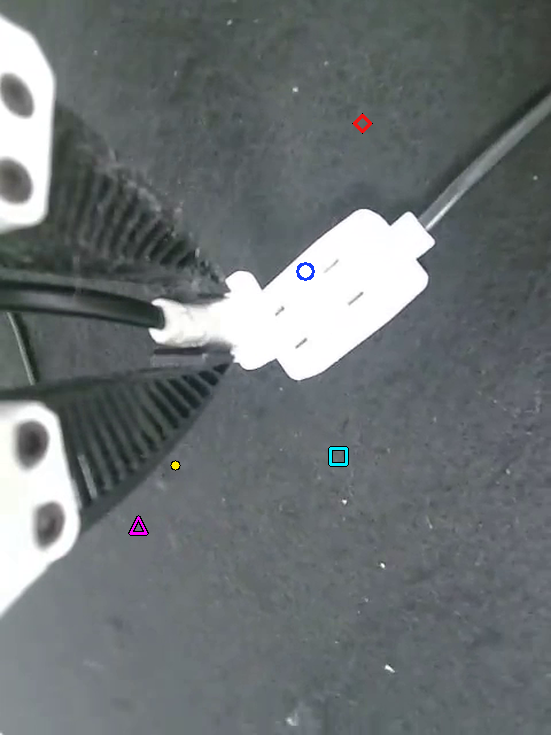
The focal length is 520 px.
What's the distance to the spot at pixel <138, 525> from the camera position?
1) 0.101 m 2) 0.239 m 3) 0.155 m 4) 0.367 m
2
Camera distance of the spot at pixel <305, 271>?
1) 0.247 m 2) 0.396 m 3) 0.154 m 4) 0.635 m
3
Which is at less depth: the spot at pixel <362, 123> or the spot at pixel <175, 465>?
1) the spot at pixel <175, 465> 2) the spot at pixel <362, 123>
2
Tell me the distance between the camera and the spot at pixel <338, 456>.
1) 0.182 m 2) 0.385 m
1
